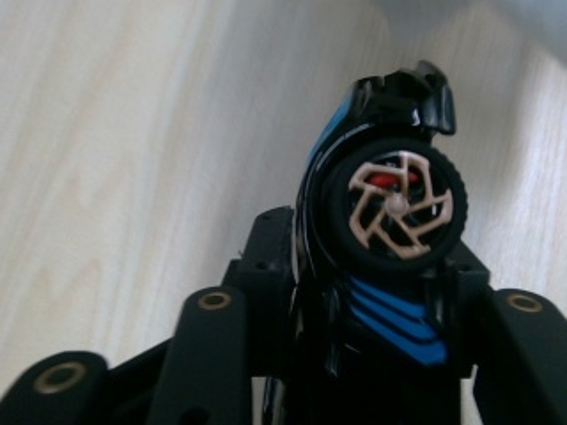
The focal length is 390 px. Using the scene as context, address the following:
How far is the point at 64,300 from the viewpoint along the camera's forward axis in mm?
153

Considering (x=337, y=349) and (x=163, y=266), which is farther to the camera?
(x=163, y=266)

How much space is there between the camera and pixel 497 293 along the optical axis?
71 millimetres

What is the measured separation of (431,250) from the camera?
0.075m

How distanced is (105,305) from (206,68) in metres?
0.098

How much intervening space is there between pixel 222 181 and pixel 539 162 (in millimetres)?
107

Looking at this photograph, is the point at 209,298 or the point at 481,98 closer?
the point at 209,298

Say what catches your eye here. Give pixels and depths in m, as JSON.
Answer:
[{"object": "black toy car", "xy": [388, 213], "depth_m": 0.077}]

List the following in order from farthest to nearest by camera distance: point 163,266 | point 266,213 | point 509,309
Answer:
1. point 163,266
2. point 266,213
3. point 509,309

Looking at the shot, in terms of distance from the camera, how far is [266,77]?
144 mm

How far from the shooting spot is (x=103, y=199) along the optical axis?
155mm

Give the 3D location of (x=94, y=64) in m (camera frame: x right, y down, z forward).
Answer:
(-0.078, -0.061, 0.164)

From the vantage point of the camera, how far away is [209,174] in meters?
0.145

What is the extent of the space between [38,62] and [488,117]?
18.2 centimetres

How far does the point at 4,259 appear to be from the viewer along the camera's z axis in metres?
0.162

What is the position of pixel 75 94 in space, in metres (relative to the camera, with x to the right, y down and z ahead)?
(-0.086, -0.049, 0.165)

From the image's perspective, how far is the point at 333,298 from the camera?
3.08 inches

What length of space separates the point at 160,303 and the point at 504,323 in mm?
115
